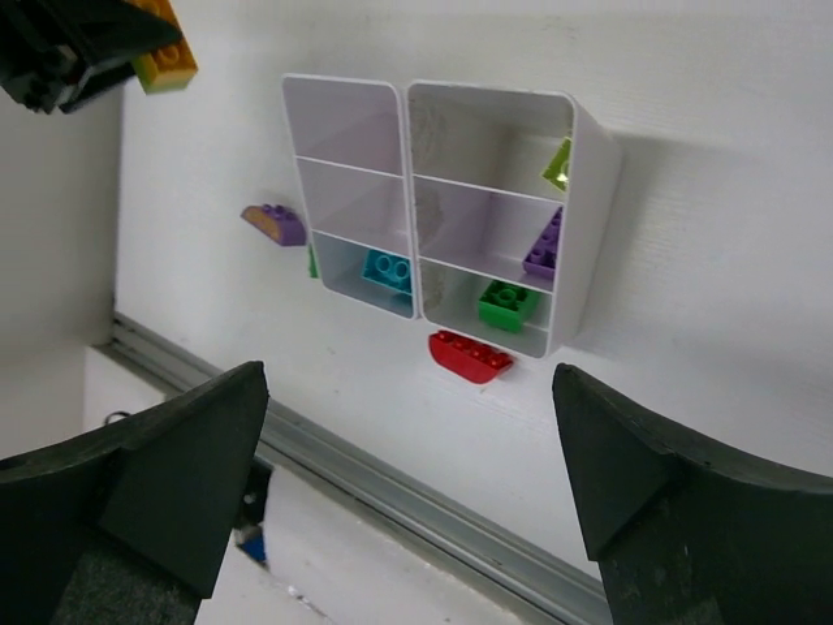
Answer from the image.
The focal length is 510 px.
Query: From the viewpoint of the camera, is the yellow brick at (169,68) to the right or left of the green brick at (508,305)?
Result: left
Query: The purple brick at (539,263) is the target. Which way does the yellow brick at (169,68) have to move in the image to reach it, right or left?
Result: right
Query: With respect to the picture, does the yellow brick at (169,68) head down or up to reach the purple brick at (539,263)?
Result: down
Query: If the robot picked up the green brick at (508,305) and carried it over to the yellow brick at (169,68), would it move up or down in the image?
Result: up
